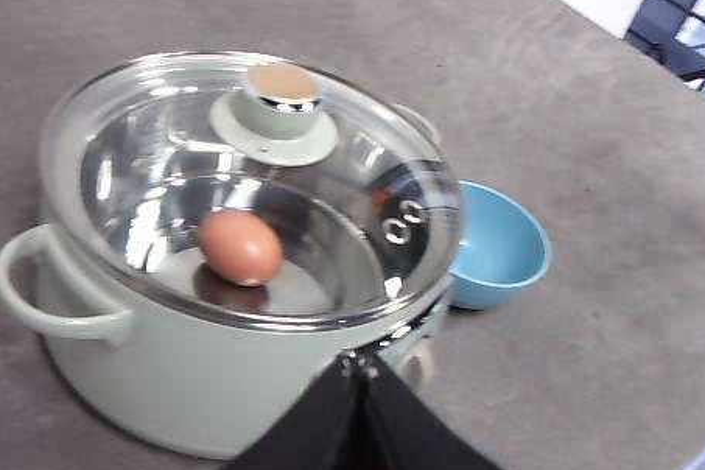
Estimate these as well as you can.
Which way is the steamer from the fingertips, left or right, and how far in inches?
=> left 3.1 in
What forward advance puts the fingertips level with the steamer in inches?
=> 6.9 in
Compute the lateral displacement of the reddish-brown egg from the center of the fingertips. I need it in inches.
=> left 2.9 in
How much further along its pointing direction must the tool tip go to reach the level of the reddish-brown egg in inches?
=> 11.1 in
